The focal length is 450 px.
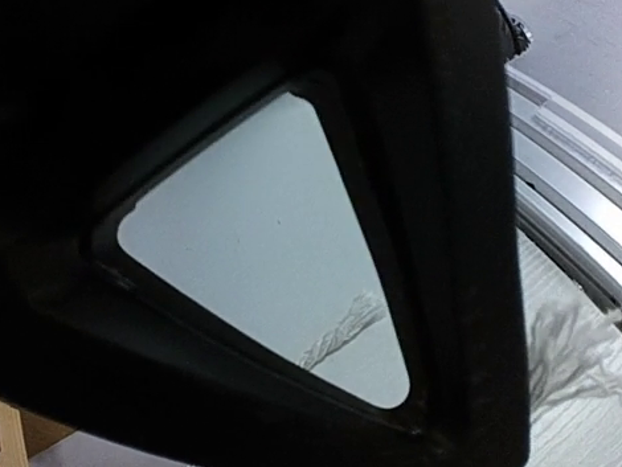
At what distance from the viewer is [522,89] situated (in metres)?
0.288

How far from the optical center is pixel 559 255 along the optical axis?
0.222 meters

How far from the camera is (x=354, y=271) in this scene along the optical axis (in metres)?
0.258

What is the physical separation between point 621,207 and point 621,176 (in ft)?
0.075

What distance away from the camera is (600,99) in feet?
0.868

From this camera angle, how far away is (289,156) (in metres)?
0.328

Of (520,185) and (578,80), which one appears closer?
(520,185)

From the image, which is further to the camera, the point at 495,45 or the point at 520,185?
the point at 520,185

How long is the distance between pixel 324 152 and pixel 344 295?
115 mm

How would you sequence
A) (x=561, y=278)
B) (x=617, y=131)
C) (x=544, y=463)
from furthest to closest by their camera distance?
(x=617, y=131)
(x=561, y=278)
(x=544, y=463)

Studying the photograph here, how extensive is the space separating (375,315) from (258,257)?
0.282ft

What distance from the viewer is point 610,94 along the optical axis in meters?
0.264

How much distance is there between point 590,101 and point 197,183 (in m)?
0.300

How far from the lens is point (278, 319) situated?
25.3 centimetres

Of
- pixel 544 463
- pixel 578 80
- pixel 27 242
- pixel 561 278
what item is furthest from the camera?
pixel 578 80

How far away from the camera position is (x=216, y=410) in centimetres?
3.7

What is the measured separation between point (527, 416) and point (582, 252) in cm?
20.0

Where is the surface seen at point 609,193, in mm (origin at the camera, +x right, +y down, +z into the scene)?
(174, -21, 222)

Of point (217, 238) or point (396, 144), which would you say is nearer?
point (396, 144)

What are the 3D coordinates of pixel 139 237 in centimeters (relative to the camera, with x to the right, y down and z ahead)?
(-12.9, 0.4, 32.3)

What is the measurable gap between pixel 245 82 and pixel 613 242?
243mm

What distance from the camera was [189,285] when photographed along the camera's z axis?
0.285 m

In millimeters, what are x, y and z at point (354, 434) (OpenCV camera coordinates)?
(4, 20, 43)
